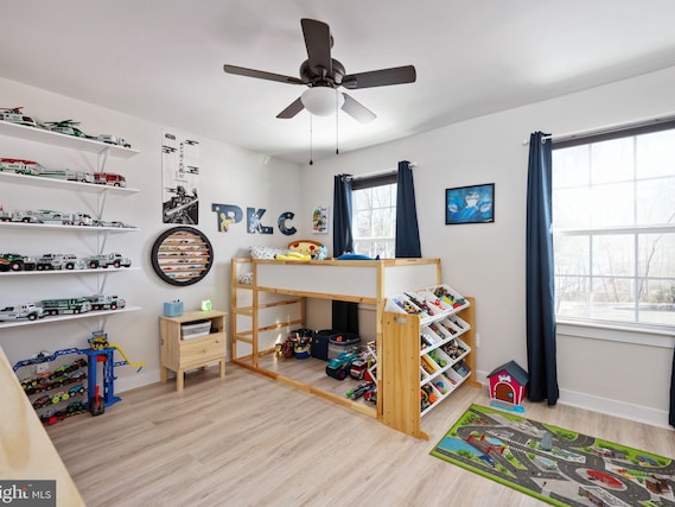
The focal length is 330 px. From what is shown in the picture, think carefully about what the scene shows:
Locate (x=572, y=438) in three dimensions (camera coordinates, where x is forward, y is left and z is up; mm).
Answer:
(2132, -1589, -1249)

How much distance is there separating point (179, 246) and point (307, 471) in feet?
8.26

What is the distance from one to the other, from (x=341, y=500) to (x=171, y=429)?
1.43 meters

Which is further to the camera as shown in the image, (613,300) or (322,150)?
(322,150)

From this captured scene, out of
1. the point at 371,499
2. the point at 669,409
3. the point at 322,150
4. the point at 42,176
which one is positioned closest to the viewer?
the point at 371,499

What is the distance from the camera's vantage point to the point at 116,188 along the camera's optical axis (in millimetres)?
2845

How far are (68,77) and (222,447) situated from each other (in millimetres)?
2846

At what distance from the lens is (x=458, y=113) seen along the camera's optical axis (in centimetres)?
297

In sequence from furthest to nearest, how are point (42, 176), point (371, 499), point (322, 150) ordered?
point (322, 150) → point (42, 176) → point (371, 499)

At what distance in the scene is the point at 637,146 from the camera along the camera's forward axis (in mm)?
2383

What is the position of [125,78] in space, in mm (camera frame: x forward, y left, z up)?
(2486, 1548, 1278)

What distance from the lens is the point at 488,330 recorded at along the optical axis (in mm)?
3003

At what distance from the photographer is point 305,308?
4489 mm

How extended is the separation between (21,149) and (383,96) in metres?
2.85

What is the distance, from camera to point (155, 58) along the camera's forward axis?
87.4 inches

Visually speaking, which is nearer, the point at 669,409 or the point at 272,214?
the point at 669,409

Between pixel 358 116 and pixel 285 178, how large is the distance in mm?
2361

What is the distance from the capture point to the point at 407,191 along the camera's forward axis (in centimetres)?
346

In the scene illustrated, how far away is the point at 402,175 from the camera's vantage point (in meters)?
3.49

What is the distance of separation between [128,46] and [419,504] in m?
3.12

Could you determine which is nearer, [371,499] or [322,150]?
[371,499]

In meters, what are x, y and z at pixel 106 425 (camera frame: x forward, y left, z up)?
(2.51, 1.70, -1.27)

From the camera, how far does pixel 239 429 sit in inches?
95.2
